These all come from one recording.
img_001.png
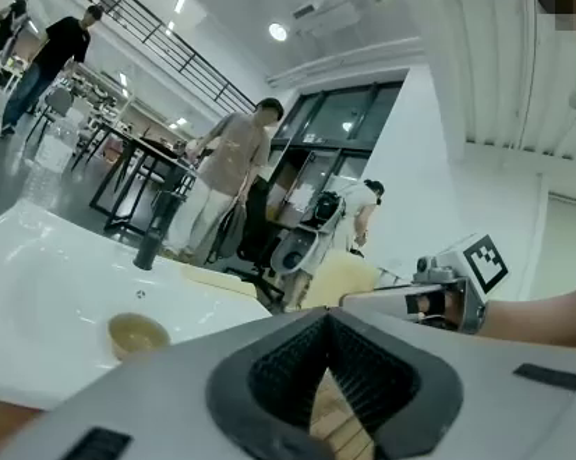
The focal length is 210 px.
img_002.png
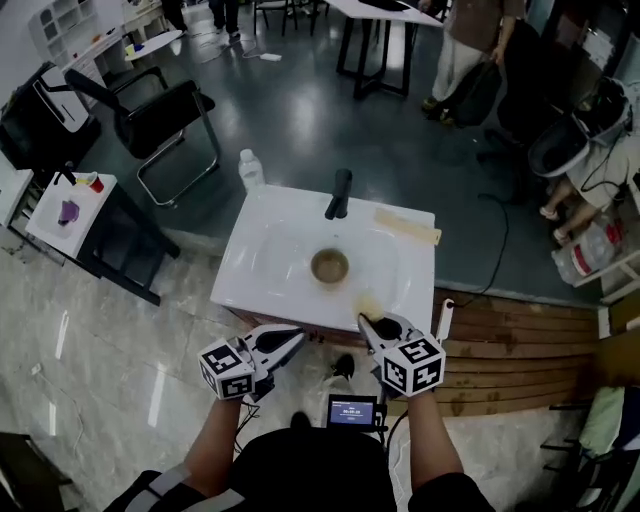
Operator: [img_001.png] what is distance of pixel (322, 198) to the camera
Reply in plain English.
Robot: 1.87 metres or so.
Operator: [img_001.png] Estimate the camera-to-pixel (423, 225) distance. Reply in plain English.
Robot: Around 2.13 metres.
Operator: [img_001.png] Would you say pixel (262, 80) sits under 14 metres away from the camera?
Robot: Yes
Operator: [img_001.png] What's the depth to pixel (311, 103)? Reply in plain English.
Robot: Maybe 5.11 metres.
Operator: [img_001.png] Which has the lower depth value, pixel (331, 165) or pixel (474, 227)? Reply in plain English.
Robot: That's pixel (474, 227).
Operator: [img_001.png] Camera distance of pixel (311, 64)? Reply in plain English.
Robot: About 4.49 metres from the camera.
